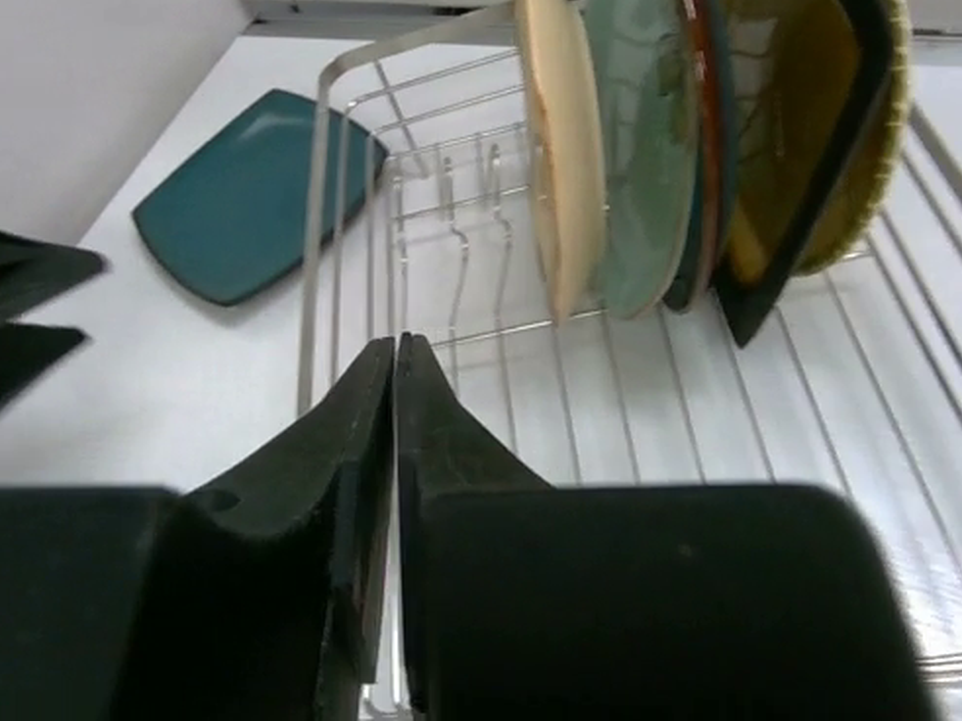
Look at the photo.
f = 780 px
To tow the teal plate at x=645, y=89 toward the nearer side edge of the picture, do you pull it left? No.
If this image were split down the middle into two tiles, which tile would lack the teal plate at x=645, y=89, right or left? Left.
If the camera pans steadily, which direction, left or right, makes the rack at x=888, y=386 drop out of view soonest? Left.
